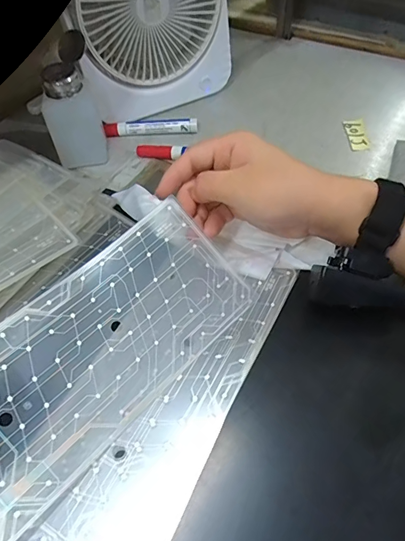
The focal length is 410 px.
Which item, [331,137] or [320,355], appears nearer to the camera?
[320,355]

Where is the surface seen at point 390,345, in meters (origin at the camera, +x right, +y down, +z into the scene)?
(0.141, 0.057, 0.310)

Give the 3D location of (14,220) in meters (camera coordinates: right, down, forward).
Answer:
(-0.160, -0.043, 0.351)

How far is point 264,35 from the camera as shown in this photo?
2.197 ft

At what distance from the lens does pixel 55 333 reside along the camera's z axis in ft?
0.969

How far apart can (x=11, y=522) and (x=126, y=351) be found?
123mm

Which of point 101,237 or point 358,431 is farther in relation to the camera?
point 101,237

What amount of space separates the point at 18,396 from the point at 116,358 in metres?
0.069

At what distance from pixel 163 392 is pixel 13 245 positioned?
0.171 metres

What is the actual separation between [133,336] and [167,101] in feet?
1.167

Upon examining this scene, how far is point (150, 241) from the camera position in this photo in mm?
333

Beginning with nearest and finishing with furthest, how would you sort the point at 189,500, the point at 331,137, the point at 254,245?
1. the point at 189,500
2. the point at 254,245
3. the point at 331,137

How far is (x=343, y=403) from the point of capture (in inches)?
11.37

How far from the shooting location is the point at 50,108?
433 millimetres

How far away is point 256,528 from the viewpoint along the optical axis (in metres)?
0.251

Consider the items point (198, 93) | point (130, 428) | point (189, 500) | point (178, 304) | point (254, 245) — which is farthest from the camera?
point (198, 93)

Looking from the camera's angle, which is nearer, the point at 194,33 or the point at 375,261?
the point at 375,261

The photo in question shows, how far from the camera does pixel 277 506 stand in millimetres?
258

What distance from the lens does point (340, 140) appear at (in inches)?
19.17

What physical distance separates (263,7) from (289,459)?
741 millimetres

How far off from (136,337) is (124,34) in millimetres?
352

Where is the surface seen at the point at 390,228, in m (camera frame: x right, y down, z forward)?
(0.137, -0.031, 0.300)

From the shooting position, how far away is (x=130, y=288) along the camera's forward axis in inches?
12.73
